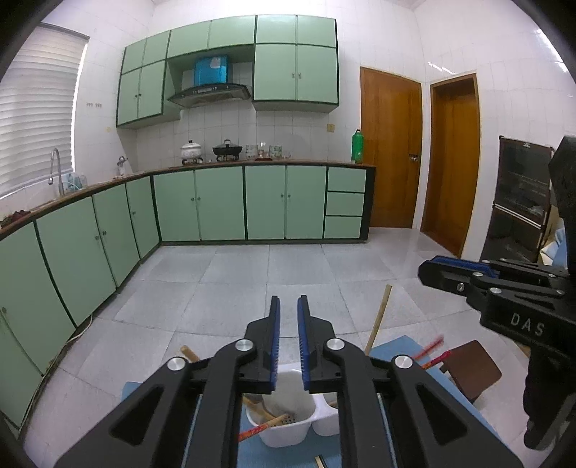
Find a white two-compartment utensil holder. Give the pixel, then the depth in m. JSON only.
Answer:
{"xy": [288, 430], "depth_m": 0.170}

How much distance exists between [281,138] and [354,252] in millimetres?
1402

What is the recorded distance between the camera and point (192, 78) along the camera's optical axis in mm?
1792

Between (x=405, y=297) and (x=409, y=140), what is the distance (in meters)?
1.99

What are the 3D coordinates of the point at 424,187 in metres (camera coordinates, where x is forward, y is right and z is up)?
(2.339, 1.740, 0.728)

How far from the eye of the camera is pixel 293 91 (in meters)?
1.62

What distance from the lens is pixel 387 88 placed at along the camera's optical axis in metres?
1.92

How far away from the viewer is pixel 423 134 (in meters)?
2.15

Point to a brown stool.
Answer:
(471, 371)

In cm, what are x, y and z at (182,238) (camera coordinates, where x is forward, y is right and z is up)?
(204.6, -104.9, 6.5)

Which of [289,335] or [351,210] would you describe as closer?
[289,335]

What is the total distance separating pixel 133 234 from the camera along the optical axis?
1.51m

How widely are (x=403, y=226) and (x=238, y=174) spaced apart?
7.127 feet

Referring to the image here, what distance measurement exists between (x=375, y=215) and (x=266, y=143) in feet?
5.08

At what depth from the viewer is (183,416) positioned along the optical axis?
5.0 cm

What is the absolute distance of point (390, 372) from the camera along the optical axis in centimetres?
6.1

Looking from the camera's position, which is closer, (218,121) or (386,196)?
(218,121)

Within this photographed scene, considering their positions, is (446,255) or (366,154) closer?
(446,255)

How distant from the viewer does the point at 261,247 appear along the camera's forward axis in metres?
2.04
